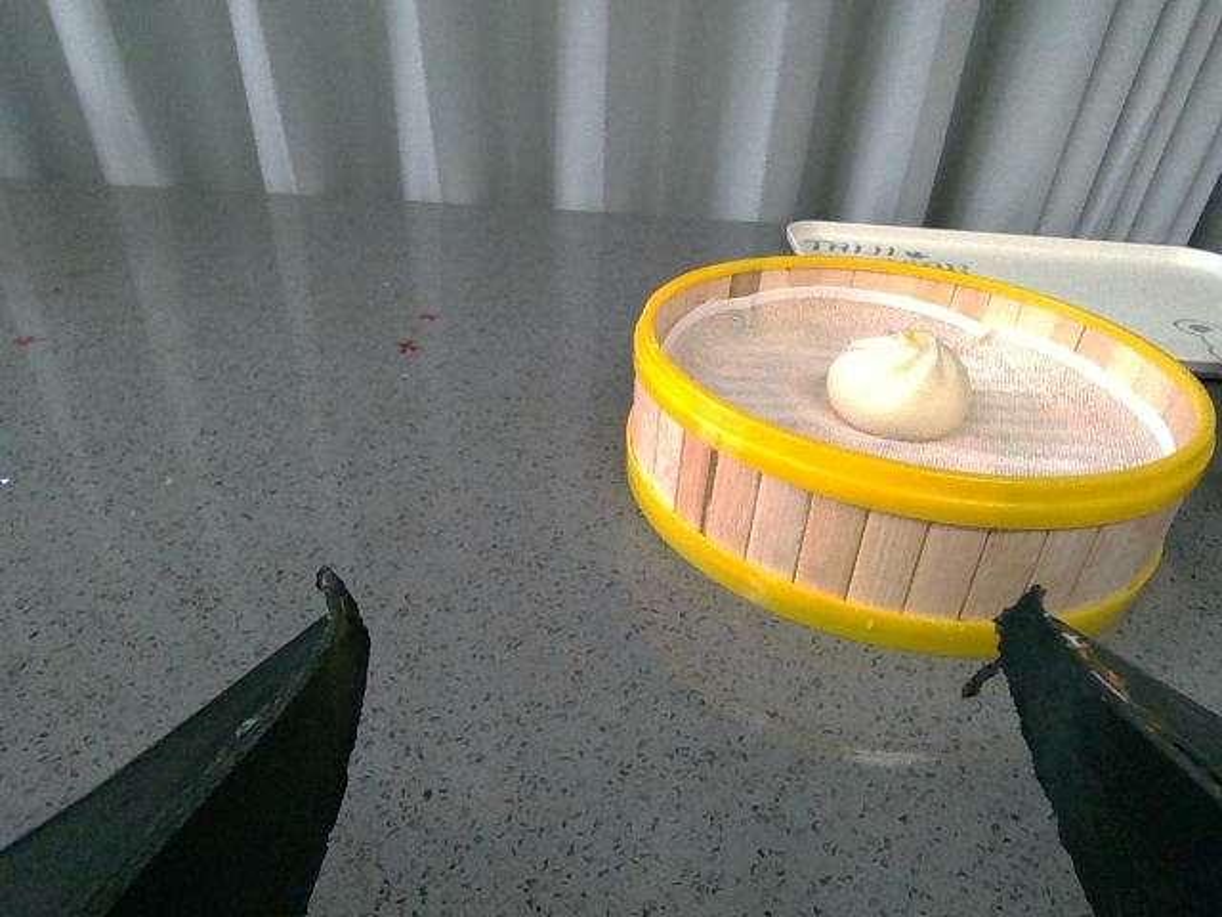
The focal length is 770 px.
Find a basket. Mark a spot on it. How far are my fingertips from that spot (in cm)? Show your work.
Where the fingertips would meet: at (676, 630), depth ≈ 10.2 cm
Basket: at (919, 497), depth ≈ 21.8 cm
Ahead = object depth − fingertip depth = 21.8 − 10.2 = 11.6 cm
Right of the fingertips ≈ 8.0 cm
Down from the fingertips ≈ -1.3 cm
Distance = √(ahead² + right² + down²) = √(11.6² + 8.0² + (-1.3)²) = 14.2 cm
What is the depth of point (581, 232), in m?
0.674
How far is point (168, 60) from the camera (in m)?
0.685
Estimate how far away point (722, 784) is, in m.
0.202
